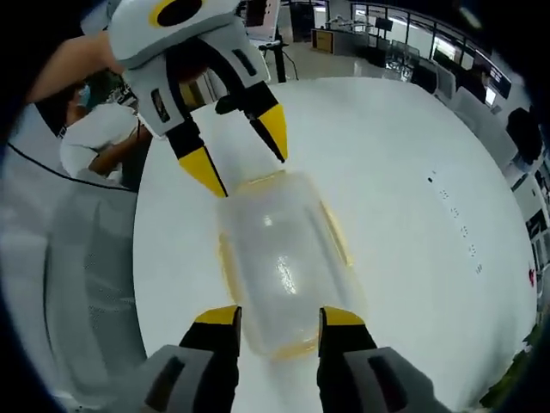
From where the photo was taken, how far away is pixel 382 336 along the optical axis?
165mm

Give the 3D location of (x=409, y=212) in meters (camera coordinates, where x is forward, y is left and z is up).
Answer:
(0.233, -0.213, 0.012)

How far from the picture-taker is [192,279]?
23.0 centimetres

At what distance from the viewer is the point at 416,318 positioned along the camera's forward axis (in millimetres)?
164

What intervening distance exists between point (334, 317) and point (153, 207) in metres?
0.356

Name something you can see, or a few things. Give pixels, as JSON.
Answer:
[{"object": "person", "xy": [94, 138]}]

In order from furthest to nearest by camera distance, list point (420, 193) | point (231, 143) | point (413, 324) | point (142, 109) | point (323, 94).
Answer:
point (323, 94) > point (231, 143) > point (420, 193) > point (413, 324) > point (142, 109)

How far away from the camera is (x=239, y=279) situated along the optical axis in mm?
224

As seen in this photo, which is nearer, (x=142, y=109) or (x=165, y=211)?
(x=142, y=109)

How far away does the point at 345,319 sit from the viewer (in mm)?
86

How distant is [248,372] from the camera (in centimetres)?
16.7

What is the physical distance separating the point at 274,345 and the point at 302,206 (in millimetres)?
193

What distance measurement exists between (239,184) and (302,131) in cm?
17.3

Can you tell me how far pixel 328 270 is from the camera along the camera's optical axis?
0.707 feet

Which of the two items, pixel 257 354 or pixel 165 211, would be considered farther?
pixel 165 211

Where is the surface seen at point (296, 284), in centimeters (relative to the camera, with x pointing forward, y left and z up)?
(21.3, -2.6, -8.0)

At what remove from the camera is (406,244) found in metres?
0.213

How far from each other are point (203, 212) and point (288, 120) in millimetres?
266
